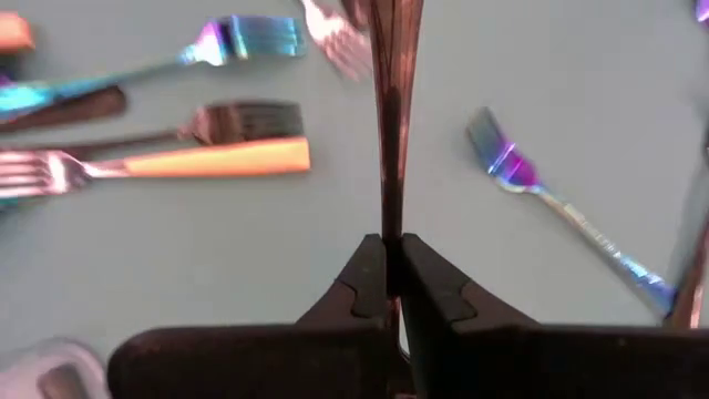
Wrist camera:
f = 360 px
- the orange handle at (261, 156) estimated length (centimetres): 11.2
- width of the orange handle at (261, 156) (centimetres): 1.8
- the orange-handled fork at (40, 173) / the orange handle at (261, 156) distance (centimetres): 13.6
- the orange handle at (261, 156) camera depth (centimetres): 22.5
